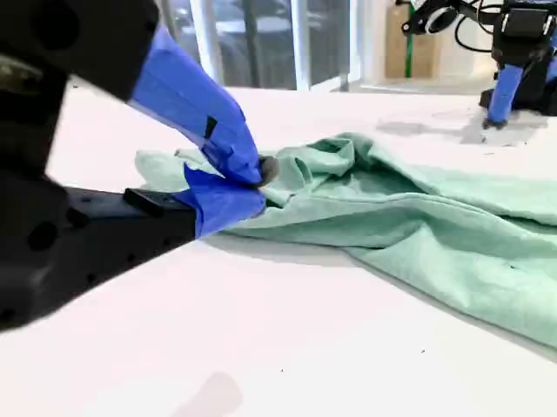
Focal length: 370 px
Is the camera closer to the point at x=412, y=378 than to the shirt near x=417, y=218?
Yes.

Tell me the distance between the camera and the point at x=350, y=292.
17.6 centimetres.

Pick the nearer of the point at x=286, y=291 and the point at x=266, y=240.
The point at x=286, y=291.

